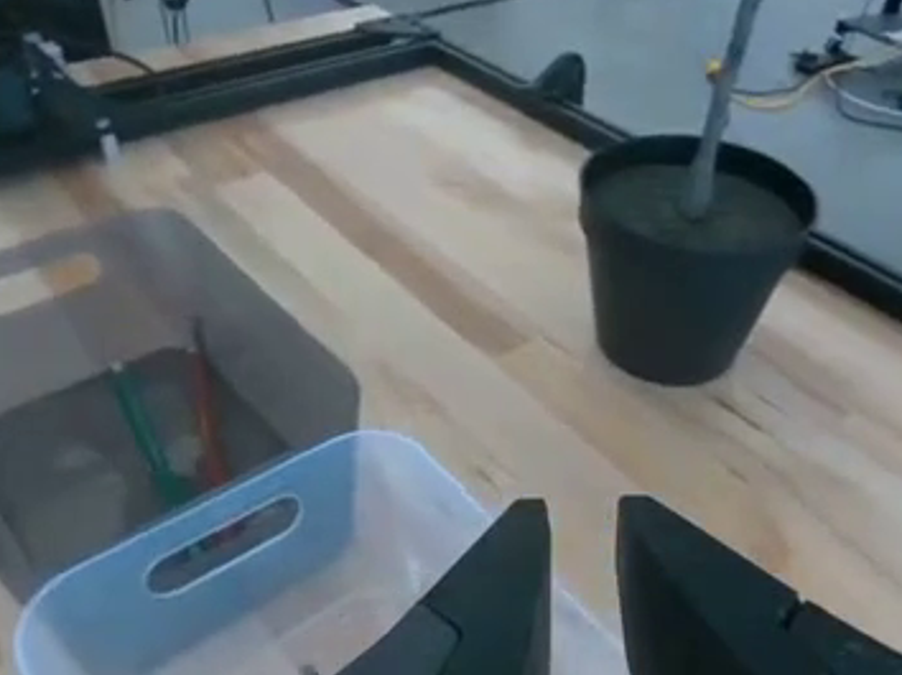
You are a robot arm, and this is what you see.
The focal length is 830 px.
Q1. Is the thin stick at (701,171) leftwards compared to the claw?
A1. no

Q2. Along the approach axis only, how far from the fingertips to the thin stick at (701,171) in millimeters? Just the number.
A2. 329

